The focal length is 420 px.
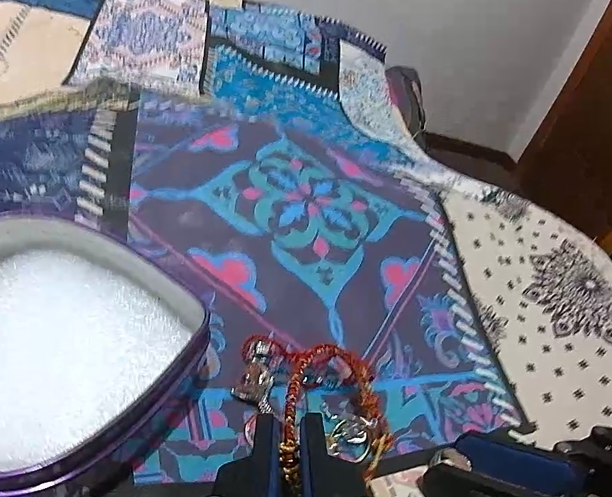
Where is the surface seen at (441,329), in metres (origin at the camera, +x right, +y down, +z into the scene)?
(0.075, 0.042, 0.218)

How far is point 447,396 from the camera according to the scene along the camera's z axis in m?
0.186

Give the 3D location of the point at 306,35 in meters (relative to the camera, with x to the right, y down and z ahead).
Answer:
(0.003, -0.367, 0.648)

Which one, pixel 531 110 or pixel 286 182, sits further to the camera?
pixel 531 110

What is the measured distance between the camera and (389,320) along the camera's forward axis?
0.204m

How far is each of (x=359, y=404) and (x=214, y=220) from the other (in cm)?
10.8

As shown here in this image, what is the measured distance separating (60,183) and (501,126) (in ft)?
7.301

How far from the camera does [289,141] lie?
0.875ft

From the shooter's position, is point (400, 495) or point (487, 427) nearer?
point (400, 495)

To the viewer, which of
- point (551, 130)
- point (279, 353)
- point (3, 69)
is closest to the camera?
point (279, 353)

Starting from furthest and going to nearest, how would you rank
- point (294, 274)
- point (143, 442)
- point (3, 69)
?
point (3, 69) > point (294, 274) > point (143, 442)

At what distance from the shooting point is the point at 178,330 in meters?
0.129

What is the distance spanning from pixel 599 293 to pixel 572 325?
3.8cm

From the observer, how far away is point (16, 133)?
0.618 feet

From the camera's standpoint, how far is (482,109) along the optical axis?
1.869 metres

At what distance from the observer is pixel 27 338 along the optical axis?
109 millimetres

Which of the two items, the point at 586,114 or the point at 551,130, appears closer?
the point at 586,114

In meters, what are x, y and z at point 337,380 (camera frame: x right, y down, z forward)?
(0.013, 0.055, 0.169)

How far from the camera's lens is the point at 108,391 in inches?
4.29

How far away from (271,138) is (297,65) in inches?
16.73

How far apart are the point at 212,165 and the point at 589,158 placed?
6.664 feet

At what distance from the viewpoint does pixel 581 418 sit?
0.616ft

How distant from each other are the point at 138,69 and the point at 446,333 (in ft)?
1.496
